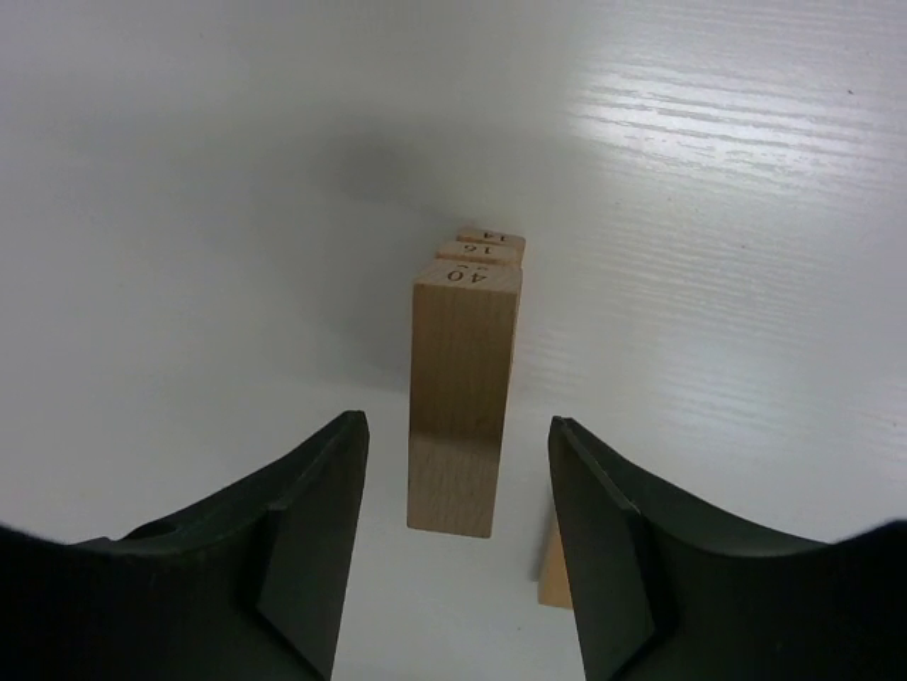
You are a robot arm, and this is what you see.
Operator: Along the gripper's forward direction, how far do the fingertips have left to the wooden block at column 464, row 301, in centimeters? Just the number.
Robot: 1.4
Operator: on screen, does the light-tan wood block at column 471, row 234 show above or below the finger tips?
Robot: Above.
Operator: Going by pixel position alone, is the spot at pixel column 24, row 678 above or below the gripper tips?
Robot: Below.
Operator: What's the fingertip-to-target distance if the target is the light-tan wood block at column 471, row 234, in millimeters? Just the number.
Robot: 82
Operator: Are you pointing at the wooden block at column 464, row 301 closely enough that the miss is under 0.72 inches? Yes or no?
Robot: No.
